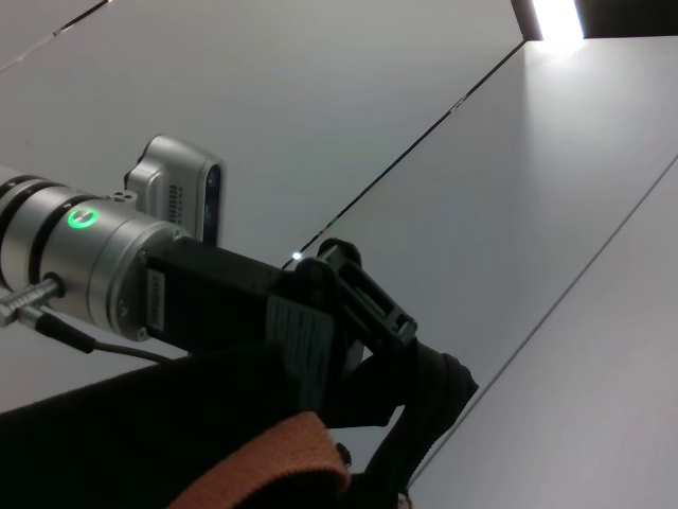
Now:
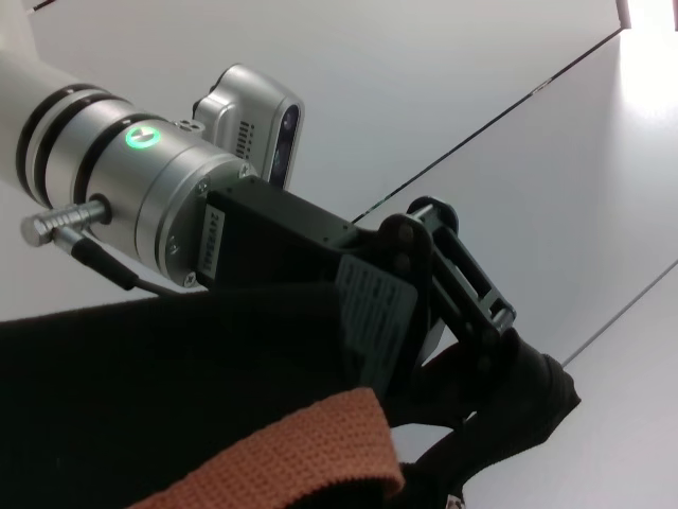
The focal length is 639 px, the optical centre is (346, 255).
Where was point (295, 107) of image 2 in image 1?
[216, 166]
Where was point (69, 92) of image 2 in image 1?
[12, 185]
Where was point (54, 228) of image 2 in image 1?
[17, 309]
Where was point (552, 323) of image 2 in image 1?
[492, 324]
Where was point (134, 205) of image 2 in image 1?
[83, 278]
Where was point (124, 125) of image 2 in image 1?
[65, 209]
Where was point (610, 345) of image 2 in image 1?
[546, 336]
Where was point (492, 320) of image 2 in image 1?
[396, 333]
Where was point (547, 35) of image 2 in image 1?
[456, 56]
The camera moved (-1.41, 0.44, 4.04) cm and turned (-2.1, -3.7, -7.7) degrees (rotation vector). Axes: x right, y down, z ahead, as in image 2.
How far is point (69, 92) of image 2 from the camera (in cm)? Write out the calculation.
Same point in image 1: (12, 185)
Lens distortion: small
Without the rotation = (12, 185) rotated by (2.1, 3.7, 7.7) degrees = (74, 123)
Shift in y = 123 − 92 = 31 px
Pixels from centre = 123 − 255 = -132 px
Depth = (focal length × move down − pixels from centre × move ahead) / shift = (639 × 0.44 − (-132) × 4.04) / 31 = (281.16 − (-533.28)) / 31 = 814.44 / 31 = 26.3 cm
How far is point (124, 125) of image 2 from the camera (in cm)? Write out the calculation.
Same point in image 1: (65, 209)
Lens distortion: small
Without the rotation = (65, 209) rotated by (2.1, 3.7, 7.7) degrees = (122, 153)
Shift in y = 153 − 125 = 28 px
Pixels from centre = 153 − 255 = -102 px
Depth = (focal length × move down − pixels from centre × move ahead) / shift = (639 × 0.44 − (-102) × 4.04) / 28 = (281.16 − (-412.08)) / 28 = 693.24 / 28 = 24.8 cm
